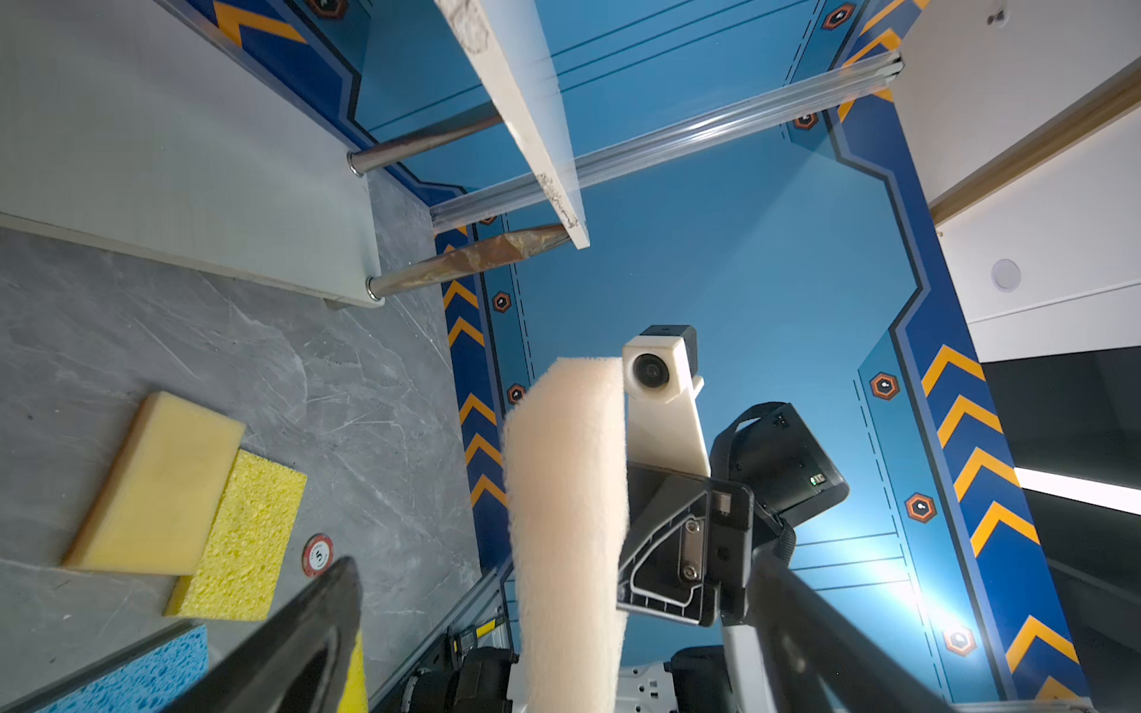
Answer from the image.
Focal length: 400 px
Edge to edge, the coarse yellow rectangular sponge at [227, 590] spans 6.9 centimetres.
From the look of it, the coarse yellow rectangular sponge at [227, 590] is 33.0 centimetres from the camera.
